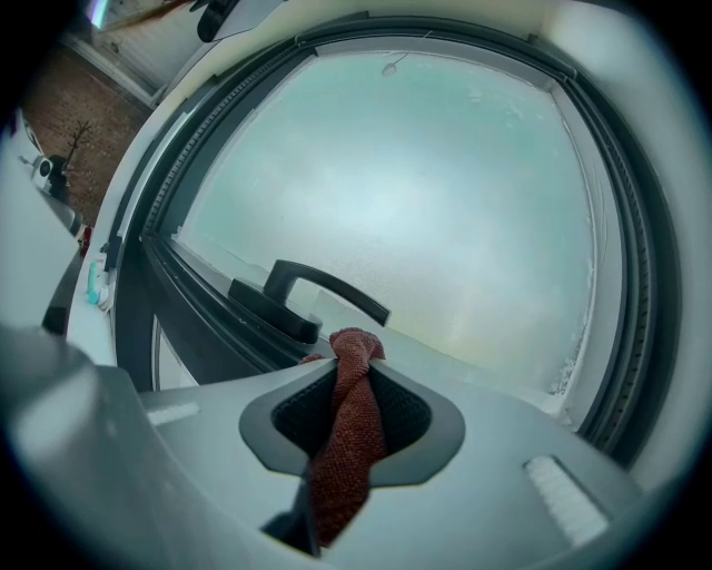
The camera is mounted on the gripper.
Distance from camera to the surface at 393,312: does it exceed 30 cm?
(A) No
(B) Yes
Answer: (A)
Guess how far the surface at 497,290 is from the lens.
(A) 22.0 cm
(B) 33.5 cm
(C) 9.5 cm
(D) 14.5 cm
Answer: (D)
What distance separates the surface at 211,225 from the camera?
(A) 52.3 cm
(B) 25.4 cm
(C) 12.3 cm
Answer: (B)
Please determine whether the surface at 478,314 is closer to the camera than the surface at 203,320.
(A) Yes
(B) No
Answer: (B)
What is the distance between the surface at 211,225 and the surface at 369,225, measured point to point?
(A) 13.2 cm
(B) 19.9 cm
(C) 30.1 cm
Answer: (C)
The surface at 457,389 — depth?
(A) 13.9 cm
(B) 7.0 cm
Answer: (A)
how far apart the surface at 393,312 and the surface at 478,314
(A) 14.2 cm
(B) 8.9 cm
Answer: (B)
Range to the surface at 369,225?
(A) 33.7 cm
(B) 18.2 cm
Answer: (B)
